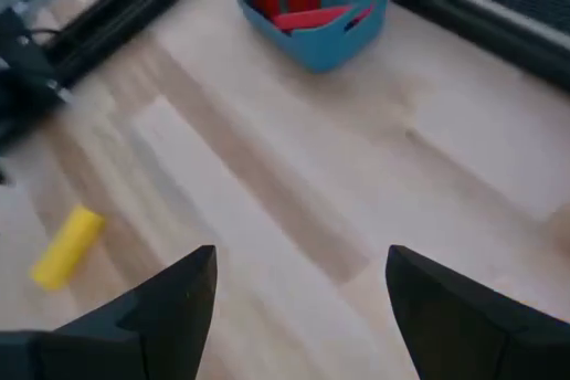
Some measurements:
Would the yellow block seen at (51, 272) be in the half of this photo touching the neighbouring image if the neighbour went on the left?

Yes

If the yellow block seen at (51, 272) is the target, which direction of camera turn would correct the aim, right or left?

Left

